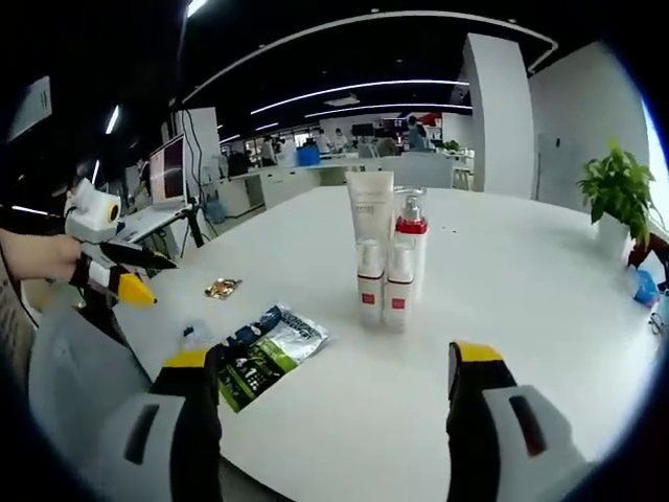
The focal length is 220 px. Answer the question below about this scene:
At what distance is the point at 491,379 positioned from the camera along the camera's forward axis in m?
0.06

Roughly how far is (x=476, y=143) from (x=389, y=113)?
3.38 meters

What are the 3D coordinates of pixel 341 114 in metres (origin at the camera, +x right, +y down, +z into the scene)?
(0.223, -3.498, 4.907)

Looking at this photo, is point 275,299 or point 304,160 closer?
point 275,299

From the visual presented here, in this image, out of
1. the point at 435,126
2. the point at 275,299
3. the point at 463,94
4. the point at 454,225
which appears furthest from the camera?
the point at 435,126

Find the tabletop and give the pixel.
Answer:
(523,282)

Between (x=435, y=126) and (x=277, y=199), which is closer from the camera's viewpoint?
(x=277, y=199)

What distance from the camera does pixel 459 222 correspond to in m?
0.56

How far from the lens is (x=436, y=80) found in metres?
3.13

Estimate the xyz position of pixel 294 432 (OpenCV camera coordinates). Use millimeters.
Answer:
(-37, 174, 153)

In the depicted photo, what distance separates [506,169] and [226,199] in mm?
4179

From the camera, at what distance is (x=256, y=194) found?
3.81 metres

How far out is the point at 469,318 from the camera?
0.833 ft

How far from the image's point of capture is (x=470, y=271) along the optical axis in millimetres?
351

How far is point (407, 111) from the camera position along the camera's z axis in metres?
4.61

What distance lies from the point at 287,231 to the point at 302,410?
0.51m

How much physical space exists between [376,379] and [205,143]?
5.09 meters

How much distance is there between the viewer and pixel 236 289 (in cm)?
38.9
